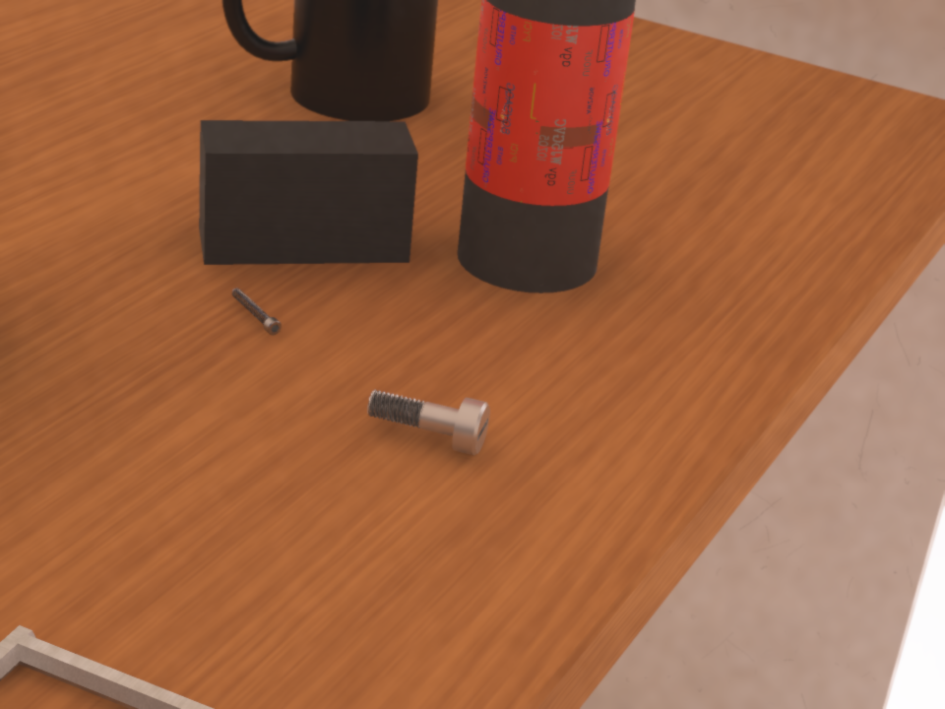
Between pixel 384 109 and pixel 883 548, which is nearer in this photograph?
pixel 384 109

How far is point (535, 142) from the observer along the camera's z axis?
2.176 ft

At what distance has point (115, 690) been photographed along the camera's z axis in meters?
0.463

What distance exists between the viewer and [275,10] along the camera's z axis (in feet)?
3.157

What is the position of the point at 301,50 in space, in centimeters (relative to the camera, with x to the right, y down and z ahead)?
(-8.4, -14.9, 83.2)

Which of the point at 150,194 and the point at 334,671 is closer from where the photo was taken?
the point at 334,671

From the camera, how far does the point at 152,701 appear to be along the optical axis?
46.0 cm

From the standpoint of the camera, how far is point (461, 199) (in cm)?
76.8

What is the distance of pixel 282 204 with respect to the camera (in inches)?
26.95

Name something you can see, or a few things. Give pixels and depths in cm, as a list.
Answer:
- block (306, 192): 68.4 cm

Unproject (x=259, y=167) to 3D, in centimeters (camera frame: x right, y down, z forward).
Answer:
(-8.5, -7.4, 67.4)

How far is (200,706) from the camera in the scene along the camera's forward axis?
0.458 m

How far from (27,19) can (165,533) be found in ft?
1.540

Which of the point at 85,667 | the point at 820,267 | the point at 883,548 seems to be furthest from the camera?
the point at 883,548

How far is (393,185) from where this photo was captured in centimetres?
69.0

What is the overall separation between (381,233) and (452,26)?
30.1cm

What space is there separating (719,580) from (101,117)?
0.599m

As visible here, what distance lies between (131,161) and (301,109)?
10.5 centimetres
